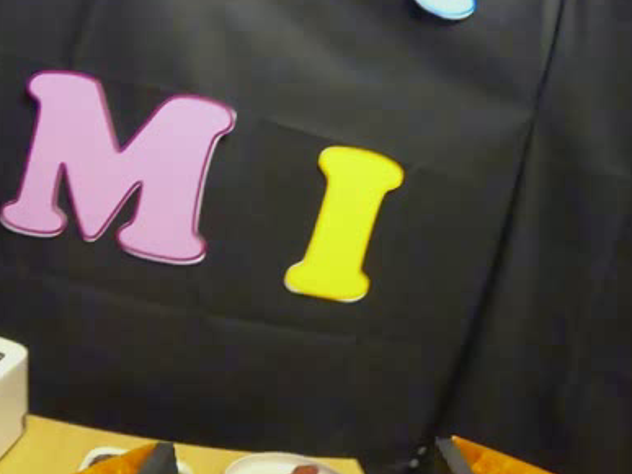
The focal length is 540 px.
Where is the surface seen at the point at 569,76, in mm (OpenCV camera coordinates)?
(560, -394, 1004)

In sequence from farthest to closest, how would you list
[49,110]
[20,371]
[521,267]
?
[521,267]
[49,110]
[20,371]

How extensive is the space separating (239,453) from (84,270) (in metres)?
0.43

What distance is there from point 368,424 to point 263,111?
735 millimetres

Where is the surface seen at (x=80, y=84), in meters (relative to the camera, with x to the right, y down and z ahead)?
(-0.394, -0.287, 0.778)

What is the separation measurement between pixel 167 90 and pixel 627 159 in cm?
83.5

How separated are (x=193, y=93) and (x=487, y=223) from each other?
0.66 meters

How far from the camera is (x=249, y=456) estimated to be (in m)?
0.75

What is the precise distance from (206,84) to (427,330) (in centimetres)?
69.1

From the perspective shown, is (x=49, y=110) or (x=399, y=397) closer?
(x=49, y=110)

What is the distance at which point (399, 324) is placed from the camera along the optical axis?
1.02m

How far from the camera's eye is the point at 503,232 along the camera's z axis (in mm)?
1081

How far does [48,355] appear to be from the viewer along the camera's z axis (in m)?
0.82

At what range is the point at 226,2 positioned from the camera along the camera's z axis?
0.85 meters

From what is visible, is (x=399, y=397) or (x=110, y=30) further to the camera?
(x=399, y=397)

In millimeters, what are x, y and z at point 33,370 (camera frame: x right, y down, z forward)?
(-505, 278, 816)

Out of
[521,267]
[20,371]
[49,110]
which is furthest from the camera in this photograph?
[521,267]

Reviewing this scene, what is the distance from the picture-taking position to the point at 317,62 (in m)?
0.91

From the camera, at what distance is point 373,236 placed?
969mm

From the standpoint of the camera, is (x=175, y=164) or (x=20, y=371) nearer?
(x=20, y=371)

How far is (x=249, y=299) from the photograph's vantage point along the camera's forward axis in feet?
2.99

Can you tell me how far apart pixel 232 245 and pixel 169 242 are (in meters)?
0.11

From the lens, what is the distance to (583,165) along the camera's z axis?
3.014 ft
